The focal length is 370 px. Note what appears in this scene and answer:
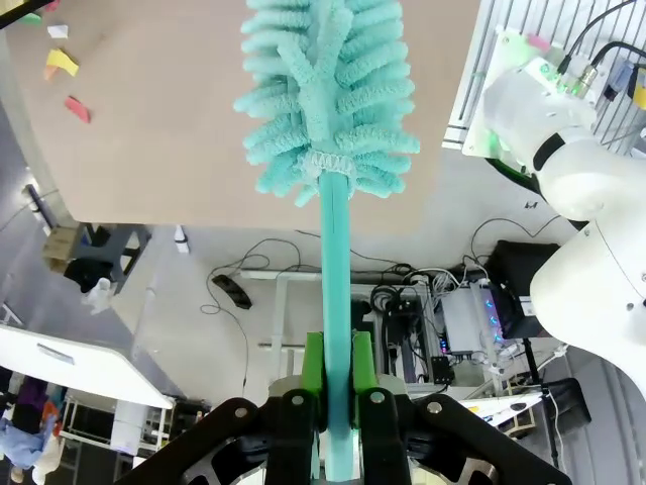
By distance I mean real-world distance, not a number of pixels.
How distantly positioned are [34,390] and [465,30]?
5.044 metres

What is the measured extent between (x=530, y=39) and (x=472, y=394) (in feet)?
5.849

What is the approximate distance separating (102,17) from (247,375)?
11.625 feet

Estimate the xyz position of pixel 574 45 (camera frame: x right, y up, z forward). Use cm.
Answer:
(37.8, 31.1, 40.6)

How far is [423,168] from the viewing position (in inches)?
19.30

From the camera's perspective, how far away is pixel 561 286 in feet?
1.094

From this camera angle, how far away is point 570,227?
1.759 meters

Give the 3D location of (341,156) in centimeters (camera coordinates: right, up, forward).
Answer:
(0.5, 3.1, 11.8)

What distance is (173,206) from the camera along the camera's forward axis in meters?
0.536

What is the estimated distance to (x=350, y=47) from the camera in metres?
0.112

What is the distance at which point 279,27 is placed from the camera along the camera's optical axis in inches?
4.50

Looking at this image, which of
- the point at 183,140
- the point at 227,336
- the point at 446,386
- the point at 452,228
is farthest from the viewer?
the point at 227,336

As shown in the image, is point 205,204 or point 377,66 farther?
point 205,204

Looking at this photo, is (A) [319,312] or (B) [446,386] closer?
(B) [446,386]

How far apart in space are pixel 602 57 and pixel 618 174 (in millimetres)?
273

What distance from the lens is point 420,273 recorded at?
6.744ft

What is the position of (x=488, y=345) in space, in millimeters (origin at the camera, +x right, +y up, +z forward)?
(899, -536, 1877)

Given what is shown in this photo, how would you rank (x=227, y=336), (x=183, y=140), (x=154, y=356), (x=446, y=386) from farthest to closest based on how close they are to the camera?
(x=154, y=356)
(x=227, y=336)
(x=446, y=386)
(x=183, y=140)

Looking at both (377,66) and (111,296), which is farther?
(111,296)

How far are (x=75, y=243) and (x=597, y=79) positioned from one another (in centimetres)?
199.6

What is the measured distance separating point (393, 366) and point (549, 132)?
5.451 ft

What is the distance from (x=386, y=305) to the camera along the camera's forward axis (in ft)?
6.439

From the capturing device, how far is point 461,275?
6.817ft
